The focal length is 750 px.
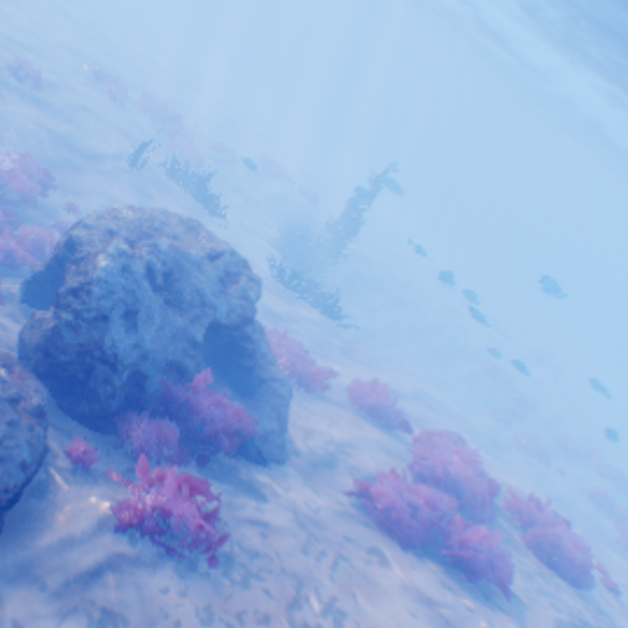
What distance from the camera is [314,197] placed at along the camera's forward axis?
40.0 m

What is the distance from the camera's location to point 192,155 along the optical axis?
29.3 m

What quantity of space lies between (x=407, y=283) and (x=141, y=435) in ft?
106

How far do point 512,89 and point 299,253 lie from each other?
36665 millimetres

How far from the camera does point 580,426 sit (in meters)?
41.5

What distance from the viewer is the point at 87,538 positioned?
7.70 meters

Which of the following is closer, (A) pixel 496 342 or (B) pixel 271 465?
(B) pixel 271 465

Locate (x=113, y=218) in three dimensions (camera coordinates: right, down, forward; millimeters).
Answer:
(-3331, -1586, 11856)

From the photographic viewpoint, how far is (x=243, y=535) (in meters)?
9.16

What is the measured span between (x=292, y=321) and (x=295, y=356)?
593 cm

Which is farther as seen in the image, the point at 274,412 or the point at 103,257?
the point at 274,412

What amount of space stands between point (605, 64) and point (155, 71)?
21.3 m

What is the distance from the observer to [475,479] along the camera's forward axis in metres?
14.7

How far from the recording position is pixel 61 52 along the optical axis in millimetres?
27883

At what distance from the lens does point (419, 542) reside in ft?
40.3

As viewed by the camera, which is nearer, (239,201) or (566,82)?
(239,201)

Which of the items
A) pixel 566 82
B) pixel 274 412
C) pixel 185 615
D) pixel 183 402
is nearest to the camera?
pixel 185 615

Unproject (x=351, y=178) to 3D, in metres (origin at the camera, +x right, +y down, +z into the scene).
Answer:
(2.53, -11.26, 63.47)

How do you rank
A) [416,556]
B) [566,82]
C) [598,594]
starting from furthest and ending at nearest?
1. [566,82]
2. [598,594]
3. [416,556]

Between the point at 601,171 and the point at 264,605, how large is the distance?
69.0 meters

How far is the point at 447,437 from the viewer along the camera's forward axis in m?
18.2

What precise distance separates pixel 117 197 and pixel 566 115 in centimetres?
4220

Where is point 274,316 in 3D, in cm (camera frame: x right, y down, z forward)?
(-128, 4, 2160)
